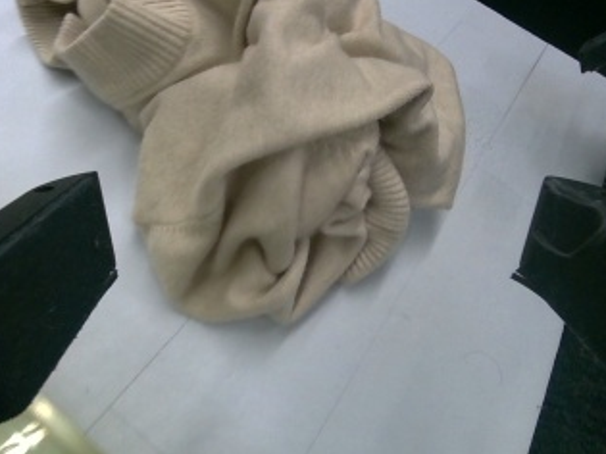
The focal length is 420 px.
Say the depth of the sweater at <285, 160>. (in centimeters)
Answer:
18.4 cm.
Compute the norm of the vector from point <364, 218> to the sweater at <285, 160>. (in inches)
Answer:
About 2.7 in apart.
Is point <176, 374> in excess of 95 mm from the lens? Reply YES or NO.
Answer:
YES
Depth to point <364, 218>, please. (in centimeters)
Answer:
Close to 23.3 cm.
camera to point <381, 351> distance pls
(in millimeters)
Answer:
246 mm.
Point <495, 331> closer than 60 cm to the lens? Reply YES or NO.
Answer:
YES
